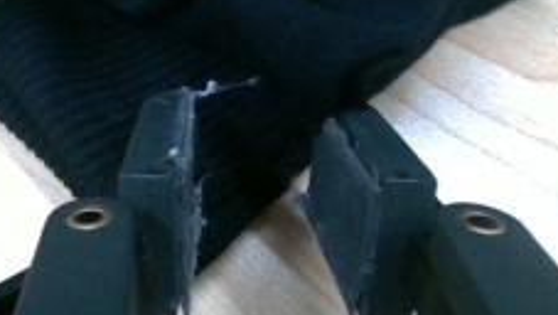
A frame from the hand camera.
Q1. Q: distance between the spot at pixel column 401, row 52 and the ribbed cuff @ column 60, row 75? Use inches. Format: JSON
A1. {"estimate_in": 2.5}

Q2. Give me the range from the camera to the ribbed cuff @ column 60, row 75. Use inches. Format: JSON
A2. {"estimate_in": 4.0}

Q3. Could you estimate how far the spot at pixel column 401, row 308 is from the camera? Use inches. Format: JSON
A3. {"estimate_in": 3.0}

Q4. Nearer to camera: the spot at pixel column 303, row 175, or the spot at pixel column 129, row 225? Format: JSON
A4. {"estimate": "spot at pixel column 129, row 225"}

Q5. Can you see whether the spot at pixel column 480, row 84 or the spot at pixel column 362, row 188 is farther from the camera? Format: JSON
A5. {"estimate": "spot at pixel column 480, row 84"}

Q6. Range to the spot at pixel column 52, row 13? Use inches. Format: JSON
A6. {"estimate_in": 4.3}

